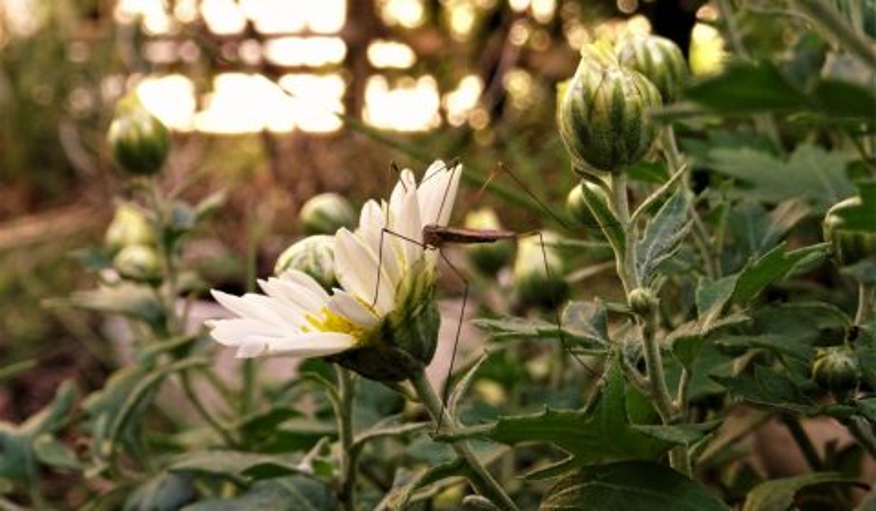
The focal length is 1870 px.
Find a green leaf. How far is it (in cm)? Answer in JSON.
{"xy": [584, 429], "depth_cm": 24.2}
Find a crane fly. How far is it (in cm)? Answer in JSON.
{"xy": [471, 236], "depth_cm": 27.0}
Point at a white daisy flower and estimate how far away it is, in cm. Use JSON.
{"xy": [356, 274], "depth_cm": 25.7}
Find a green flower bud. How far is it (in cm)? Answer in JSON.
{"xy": [606, 114], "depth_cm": 25.5}
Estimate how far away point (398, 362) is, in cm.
25.6
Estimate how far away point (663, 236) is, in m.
0.26
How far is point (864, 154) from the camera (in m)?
0.33
